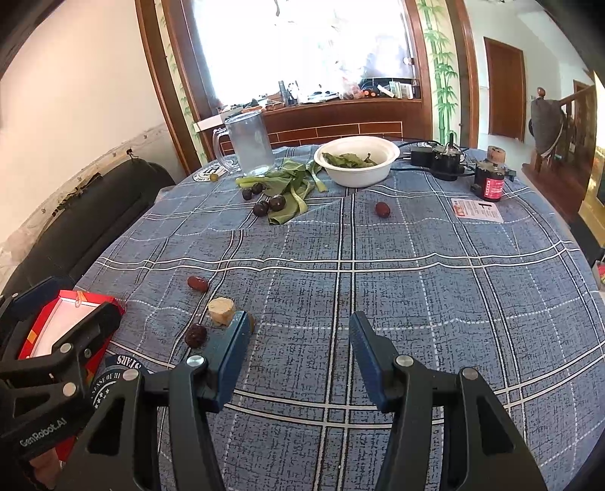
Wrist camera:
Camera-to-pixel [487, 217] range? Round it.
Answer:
approximately 25 cm
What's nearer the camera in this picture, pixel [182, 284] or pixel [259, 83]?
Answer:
pixel [182, 284]
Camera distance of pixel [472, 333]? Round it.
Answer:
approximately 15 cm
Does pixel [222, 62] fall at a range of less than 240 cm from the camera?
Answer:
yep
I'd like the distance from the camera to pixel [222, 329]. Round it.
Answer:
approximately 22 cm
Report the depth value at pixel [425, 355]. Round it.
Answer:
approximately 16 cm
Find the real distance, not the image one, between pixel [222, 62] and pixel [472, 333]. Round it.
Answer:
approximately 161 cm
